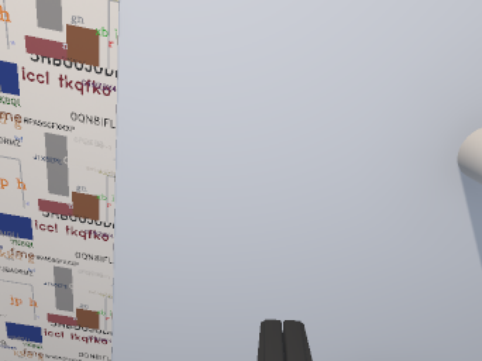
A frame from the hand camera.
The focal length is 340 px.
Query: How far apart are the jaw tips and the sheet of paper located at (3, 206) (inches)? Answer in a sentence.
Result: The sheet of paper located at (3, 206) sits 5.2 in from the gripper's fingertips.
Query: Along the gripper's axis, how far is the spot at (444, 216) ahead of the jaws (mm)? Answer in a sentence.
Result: The forward distance from the fingertips along the approach axis to the spot at (444, 216) is 42 mm.
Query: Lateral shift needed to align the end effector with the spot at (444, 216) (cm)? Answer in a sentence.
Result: I need to move sideways to line up with the spot at (444, 216), and the move is 7.2 cm to the right.
